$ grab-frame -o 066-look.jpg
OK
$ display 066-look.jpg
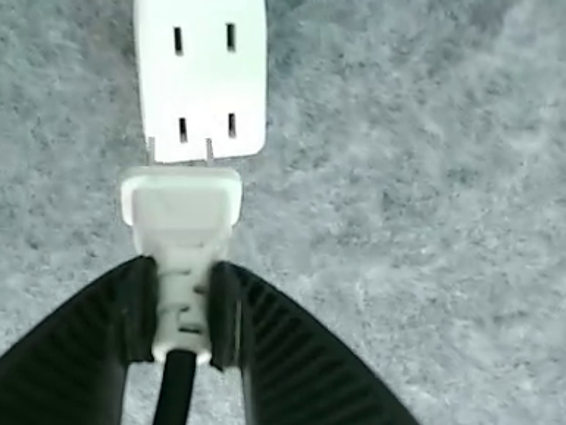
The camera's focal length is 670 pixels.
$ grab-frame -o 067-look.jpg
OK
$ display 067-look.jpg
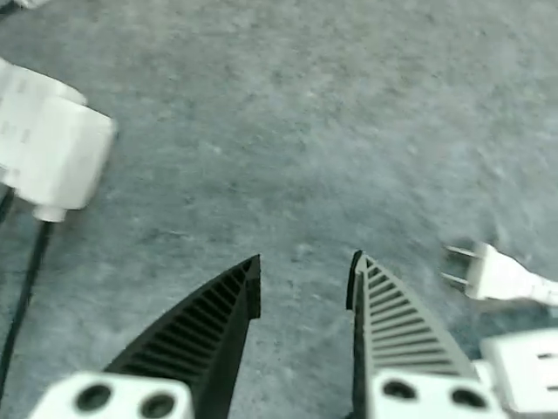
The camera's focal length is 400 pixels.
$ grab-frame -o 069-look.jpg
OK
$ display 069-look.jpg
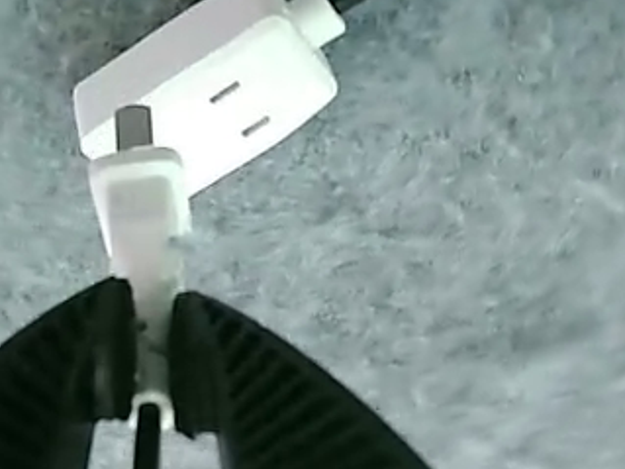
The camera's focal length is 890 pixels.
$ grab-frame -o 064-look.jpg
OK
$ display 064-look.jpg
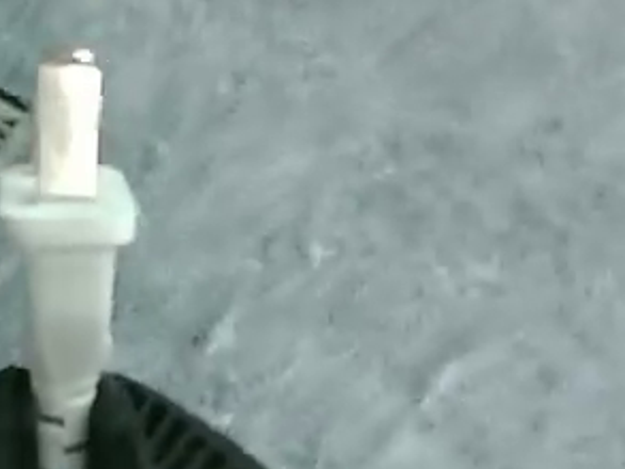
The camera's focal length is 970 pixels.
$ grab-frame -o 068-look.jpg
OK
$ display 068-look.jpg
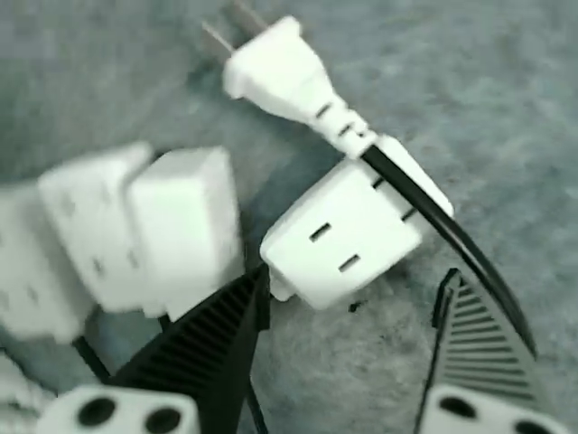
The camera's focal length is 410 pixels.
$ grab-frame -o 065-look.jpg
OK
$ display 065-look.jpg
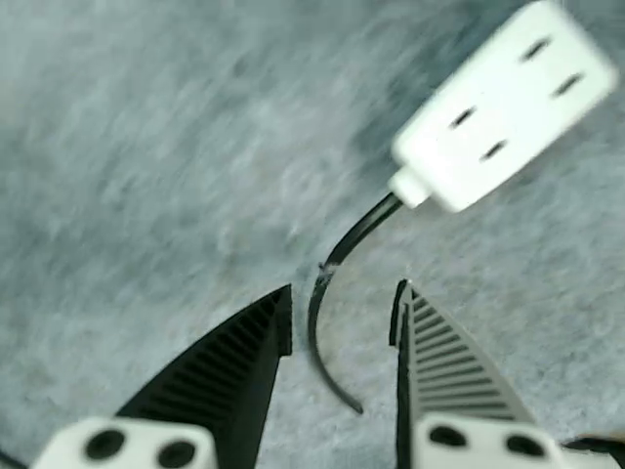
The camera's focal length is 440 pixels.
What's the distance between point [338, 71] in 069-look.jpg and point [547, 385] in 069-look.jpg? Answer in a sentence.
Between point [338, 71] in 069-look.jpg and point [547, 385] in 069-look.jpg, the distance is 14 centimetres.

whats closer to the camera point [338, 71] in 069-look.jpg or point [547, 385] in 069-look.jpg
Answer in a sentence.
Of the two, point [338, 71] in 069-look.jpg and point [547, 385] in 069-look.jpg, the one nearest the camera is point [338, 71] in 069-look.jpg.

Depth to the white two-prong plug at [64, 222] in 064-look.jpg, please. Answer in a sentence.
Measured from the camera, the white two-prong plug at [64, 222] in 064-look.jpg is 11 centimetres away.

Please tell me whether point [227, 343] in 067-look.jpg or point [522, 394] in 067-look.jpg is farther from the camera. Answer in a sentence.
Checking point [227, 343] in 067-look.jpg against point [522, 394] in 067-look.jpg, the farther from the camera turns out to be point [522, 394] in 067-look.jpg.

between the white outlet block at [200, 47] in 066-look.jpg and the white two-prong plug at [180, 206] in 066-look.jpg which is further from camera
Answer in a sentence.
Between the white outlet block at [200, 47] in 066-look.jpg and the white two-prong plug at [180, 206] in 066-look.jpg, the object deeper in the scene is the white outlet block.

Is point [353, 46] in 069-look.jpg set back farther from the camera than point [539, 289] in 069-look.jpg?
Nope.

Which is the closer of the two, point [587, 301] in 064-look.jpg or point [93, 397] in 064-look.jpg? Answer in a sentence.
Point [587, 301] in 064-look.jpg and point [93, 397] in 064-look.jpg differ in depth, and the closer of them is point [93, 397] in 064-look.jpg.

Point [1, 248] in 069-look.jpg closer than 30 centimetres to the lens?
Yep.

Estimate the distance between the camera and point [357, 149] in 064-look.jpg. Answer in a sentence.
The range from the camera to point [357, 149] in 064-look.jpg is 25 centimetres.

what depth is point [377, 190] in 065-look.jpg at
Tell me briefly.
Point [377, 190] in 065-look.jpg is at a depth of 14 centimetres.

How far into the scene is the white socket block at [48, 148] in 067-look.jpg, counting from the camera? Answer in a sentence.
From the lens, the white socket block at [48, 148] in 067-look.jpg is about 17 centimetres away.

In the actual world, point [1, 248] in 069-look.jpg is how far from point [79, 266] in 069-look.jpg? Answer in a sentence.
The real-world distance between point [1, 248] in 069-look.jpg and point [79, 266] in 069-look.jpg is approximately 2 centimetres.

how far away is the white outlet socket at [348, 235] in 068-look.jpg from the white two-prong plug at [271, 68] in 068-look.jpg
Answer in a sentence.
Measured in 3D, the distance from the white two-prong plug at [271, 68] in 068-look.jpg to the white outlet socket at [348, 235] in 068-look.jpg is 5 centimetres.

